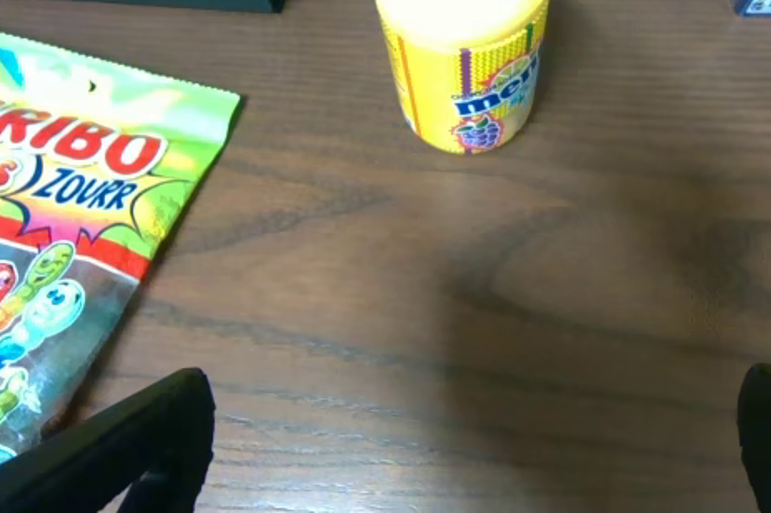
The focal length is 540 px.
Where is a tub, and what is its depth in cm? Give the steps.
Location: (458, 29)
Opposite edges: (383, 33), (543, 33)
Apparent size = 543 - 383 = 160 px
Physical size ≈ 5.0 cm
Distance from the camera = focal length · physical size / apparent size = 540 · 5.0 / 160 = 16.9 cm
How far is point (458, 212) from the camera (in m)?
0.221
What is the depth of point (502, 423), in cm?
19.1
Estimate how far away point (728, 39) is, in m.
0.250
